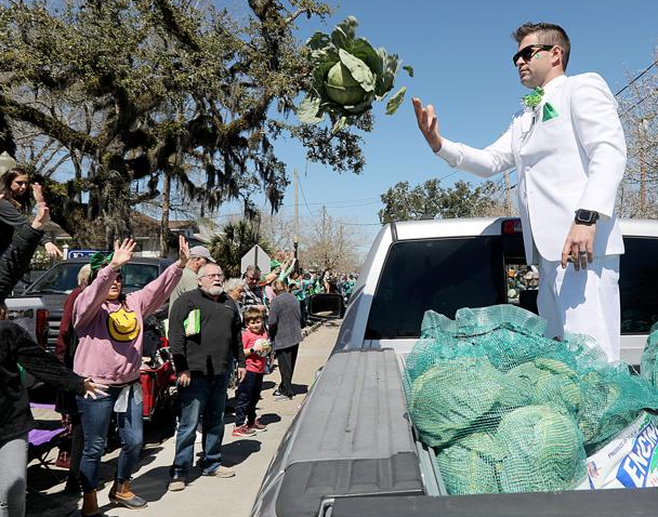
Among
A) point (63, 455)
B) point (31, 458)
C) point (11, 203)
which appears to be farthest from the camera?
point (63, 455)

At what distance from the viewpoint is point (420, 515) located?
0.99 metres

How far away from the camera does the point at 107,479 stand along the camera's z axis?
18.0ft

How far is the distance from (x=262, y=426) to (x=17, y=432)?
4.69m

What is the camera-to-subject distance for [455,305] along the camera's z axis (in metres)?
3.03

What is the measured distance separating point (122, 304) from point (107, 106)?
17515 mm

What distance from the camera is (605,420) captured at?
1.59m

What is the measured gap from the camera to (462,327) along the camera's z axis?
195cm

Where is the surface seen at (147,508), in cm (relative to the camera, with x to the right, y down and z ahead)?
(-156, 216, 486)

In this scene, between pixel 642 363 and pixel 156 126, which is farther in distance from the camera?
pixel 156 126

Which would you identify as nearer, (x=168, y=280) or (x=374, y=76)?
(x=374, y=76)

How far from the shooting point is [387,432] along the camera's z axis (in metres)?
1.44

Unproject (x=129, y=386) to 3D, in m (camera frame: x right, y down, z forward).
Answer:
(-1.64, 1.05, 4.63)

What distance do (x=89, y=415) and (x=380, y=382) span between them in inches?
129

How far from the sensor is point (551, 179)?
248 centimetres

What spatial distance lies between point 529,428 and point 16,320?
5236 mm

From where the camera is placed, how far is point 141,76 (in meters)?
16.7

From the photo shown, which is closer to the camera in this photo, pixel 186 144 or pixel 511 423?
pixel 511 423

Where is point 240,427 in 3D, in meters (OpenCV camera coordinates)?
(-1.15, 2.20, 7.32)

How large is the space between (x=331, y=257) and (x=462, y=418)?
2719 inches

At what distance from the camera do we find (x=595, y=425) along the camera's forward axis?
62.0 inches

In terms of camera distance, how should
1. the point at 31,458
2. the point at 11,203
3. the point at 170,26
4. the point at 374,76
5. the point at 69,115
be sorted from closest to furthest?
the point at 374,76, the point at 11,203, the point at 31,458, the point at 170,26, the point at 69,115

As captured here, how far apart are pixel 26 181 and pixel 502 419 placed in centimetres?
342
